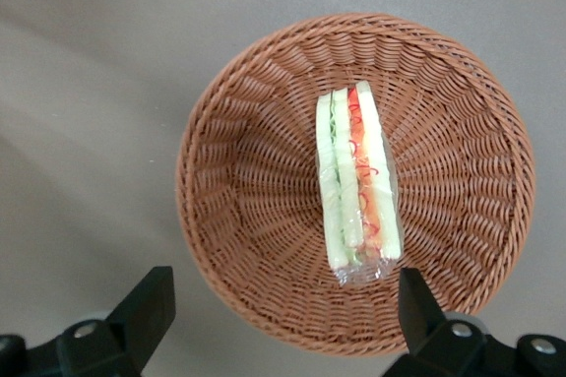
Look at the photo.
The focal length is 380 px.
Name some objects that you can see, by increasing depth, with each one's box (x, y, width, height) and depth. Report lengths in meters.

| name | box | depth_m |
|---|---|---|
| wrapped sandwich | [316, 82, 87, 202] | 0.245 |
| brown wicker basket | [176, 14, 359, 341] | 0.362 |

